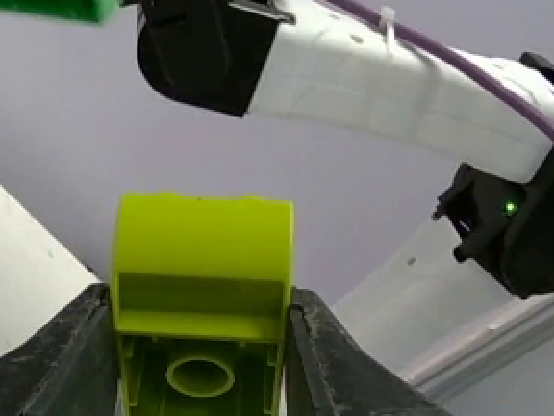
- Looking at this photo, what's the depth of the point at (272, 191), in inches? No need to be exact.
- Approx. 32 inches
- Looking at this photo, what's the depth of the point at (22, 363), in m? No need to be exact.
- Approx. 0.10 metres
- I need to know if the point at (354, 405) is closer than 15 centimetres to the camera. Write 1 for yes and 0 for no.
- 1
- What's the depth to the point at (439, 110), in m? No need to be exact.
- Approx. 0.42 metres
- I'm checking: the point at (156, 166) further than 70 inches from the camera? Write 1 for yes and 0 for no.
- 0
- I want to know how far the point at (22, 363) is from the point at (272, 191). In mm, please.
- Approx. 716 millimetres
